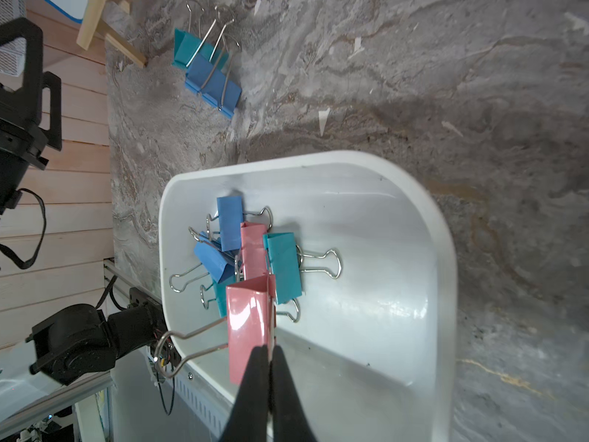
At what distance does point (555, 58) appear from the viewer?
12.5cm

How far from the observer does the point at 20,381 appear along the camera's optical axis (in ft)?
0.89

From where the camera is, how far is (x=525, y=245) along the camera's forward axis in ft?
0.44

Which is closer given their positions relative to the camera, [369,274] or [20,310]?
[369,274]

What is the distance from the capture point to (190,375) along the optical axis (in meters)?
0.34

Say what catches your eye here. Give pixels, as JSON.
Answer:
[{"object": "pink binder clip", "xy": [247, 329]}]

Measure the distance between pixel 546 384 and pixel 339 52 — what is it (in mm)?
216

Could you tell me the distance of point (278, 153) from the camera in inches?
8.85

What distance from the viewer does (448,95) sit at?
14.8 centimetres

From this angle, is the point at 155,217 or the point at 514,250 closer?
the point at 514,250

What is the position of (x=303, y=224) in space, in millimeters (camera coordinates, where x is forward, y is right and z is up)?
(211, 6, -3)

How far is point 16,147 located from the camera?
19.0cm

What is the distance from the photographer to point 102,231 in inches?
23.50

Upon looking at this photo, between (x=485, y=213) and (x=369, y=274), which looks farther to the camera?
(x=369, y=274)

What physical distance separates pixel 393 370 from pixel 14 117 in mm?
340

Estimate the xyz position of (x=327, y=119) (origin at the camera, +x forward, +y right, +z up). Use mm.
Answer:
(193, 24, 73)

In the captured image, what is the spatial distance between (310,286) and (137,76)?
446mm

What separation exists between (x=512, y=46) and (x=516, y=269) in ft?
0.34
